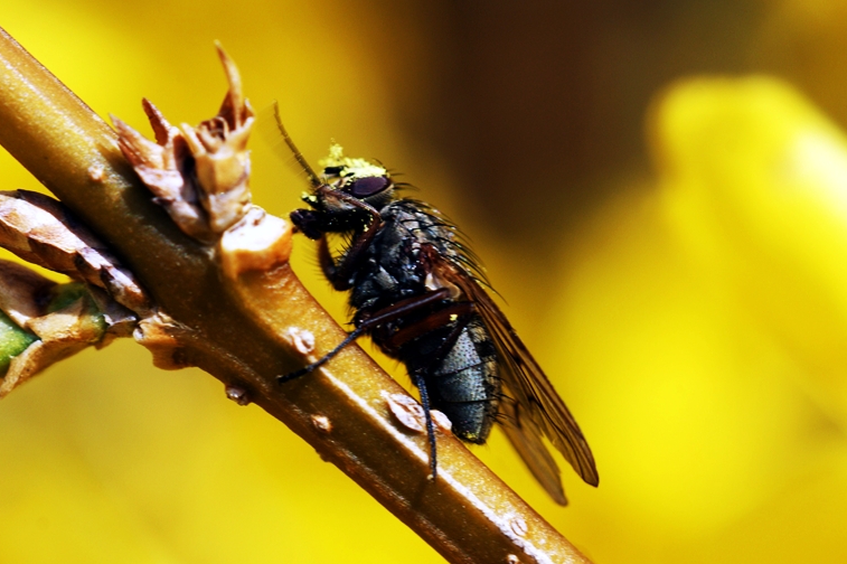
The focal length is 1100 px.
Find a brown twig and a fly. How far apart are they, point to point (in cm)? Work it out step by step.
Brown twig: at (215, 295), depth ≈ 1.9 cm
Fly: at (433, 313), depth ≈ 2.5 cm
Offset in the image plane ≈ 0.4 cm
Depth offset = 2.5 - 1.9 = 0.6 cm
Distance = √(offset in the image plane² + depth offset²) = √(0.4² + 0.6²) = 0.7 cm
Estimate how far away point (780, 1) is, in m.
0.035
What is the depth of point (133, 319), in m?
0.019
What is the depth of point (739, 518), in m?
0.033
